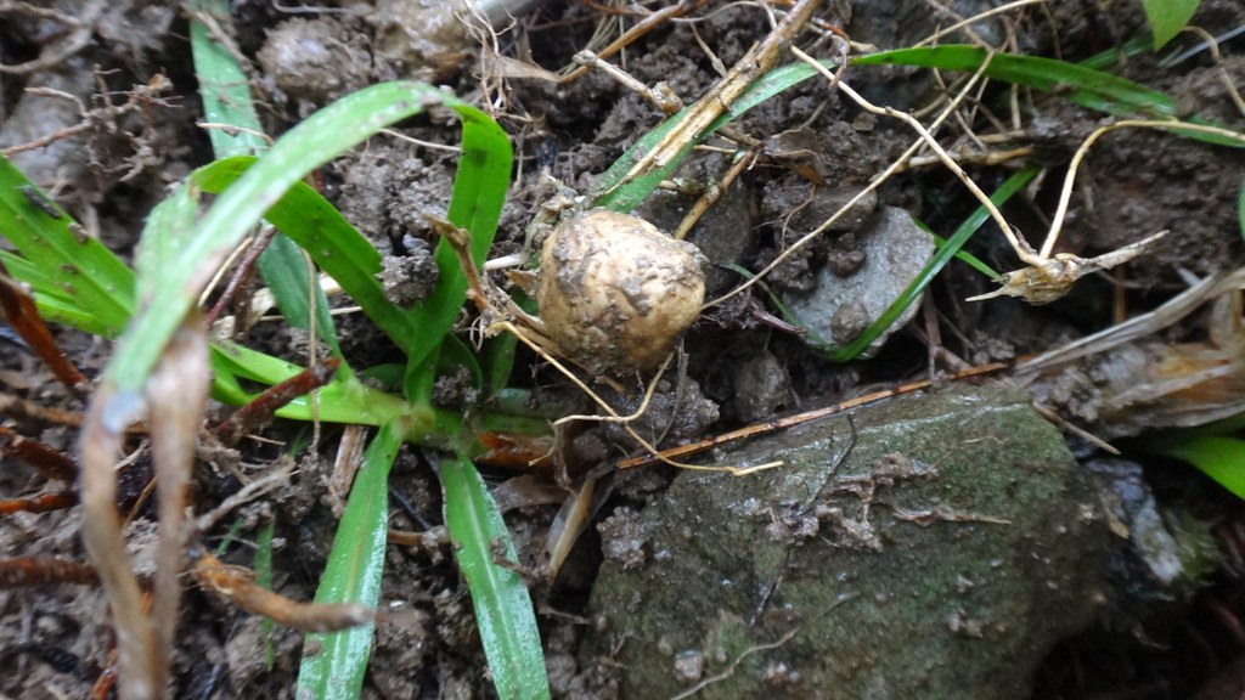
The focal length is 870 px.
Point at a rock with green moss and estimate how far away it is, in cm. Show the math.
Pixel: (866, 562)
Edges: (597, 614), (1111, 517)
Size in pixels = √((1111 - 597)² + (614 - 517)²) = 523 px
Actual size ≈ 9.8 cm
Distance from the camera = focal length × actual size / size in pixels = 870 × 9.8 / 523 = 16.3 cm
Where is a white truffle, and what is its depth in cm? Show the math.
Pixel: (617, 291)
Edges: (540, 266), (696, 315)
Size in pixels = √((696 - 540)² + (315 - 266)²) = 164 px
Actual size ≈ 2.9 cm
Distance from the camera = focal length × actual size / size in pixels = 870 × 2.9 / 164 = 15.4 cm
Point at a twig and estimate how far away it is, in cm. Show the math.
Pixel: (860, 196)
Edges: (708, 308), (984, 66)
Size in pixels = √((984 - 708)² + (308 - 66)²) = 367 px
Actual size ≈ 7.6 cm
Distance from the camera = focal length × actual size / size in pixels = 870 × 7.6 / 367 = 18.0 cm
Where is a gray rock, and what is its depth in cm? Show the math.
Pixel: (867, 282)
Edges: (812, 342), (918, 226)
Size in pixels = √((918 - 812)² + (342 - 226)²) = 157 px
Actual size ≈ 3.3 cm
Distance from the camera = focal length × actual size / size in pixels = 870 × 3.3 / 157 = 18.3 cm
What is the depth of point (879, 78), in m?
0.192
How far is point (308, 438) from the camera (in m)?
0.176
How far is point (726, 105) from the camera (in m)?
0.169
